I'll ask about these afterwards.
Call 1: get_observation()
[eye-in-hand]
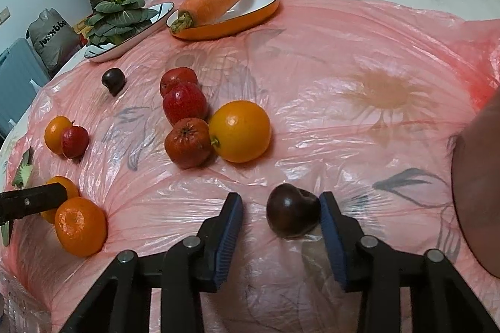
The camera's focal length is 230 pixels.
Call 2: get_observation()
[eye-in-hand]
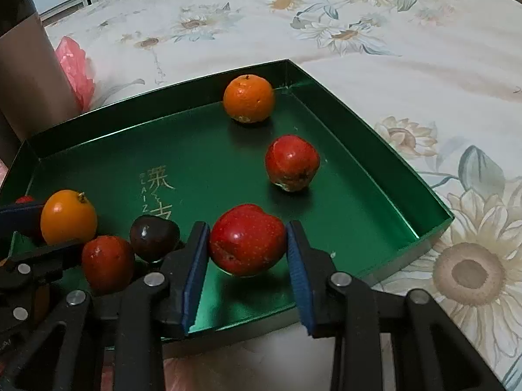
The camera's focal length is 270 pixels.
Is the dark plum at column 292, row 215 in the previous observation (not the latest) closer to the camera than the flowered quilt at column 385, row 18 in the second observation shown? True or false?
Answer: True.
